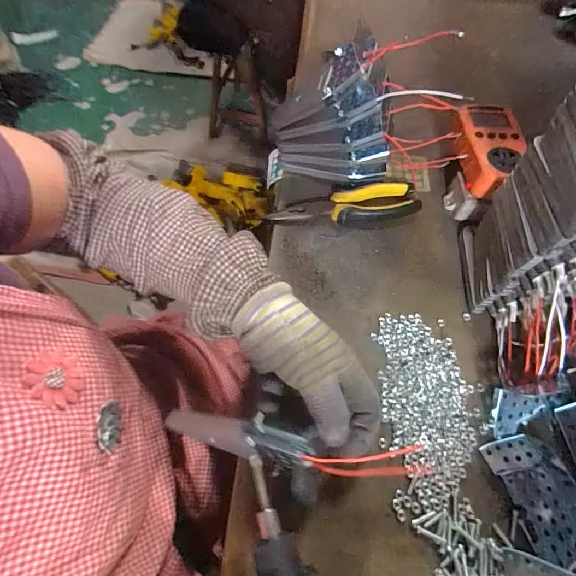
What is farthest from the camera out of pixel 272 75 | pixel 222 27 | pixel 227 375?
pixel 272 75

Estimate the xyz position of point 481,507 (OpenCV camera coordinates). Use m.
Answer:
(0.155, 0.176, 0.273)

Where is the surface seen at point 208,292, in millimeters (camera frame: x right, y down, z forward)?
(-58, 3, 247)

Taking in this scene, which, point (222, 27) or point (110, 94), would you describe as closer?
point (222, 27)

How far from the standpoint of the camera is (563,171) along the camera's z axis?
26.1 centimetres

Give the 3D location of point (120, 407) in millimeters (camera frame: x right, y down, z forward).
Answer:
(-131, 94, 268)

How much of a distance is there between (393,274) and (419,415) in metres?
0.146

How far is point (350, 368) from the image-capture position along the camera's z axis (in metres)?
0.251

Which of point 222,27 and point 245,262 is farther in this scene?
point 222,27

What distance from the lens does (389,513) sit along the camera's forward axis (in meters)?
0.272

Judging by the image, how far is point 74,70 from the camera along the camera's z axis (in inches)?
69.51

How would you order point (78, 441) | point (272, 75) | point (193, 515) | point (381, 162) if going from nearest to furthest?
point (78, 441)
point (193, 515)
point (381, 162)
point (272, 75)

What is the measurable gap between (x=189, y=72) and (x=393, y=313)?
6.934ft

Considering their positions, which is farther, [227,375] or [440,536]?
[227,375]

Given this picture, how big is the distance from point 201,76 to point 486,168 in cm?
203.1

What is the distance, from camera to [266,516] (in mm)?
213

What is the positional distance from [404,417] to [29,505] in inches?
10.69

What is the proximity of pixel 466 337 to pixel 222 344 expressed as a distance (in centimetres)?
31.5

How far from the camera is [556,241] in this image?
261 millimetres

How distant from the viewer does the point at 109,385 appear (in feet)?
0.873

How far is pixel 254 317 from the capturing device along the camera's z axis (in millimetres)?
248

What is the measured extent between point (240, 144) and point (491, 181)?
142.3 cm

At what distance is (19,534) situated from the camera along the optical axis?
192 millimetres
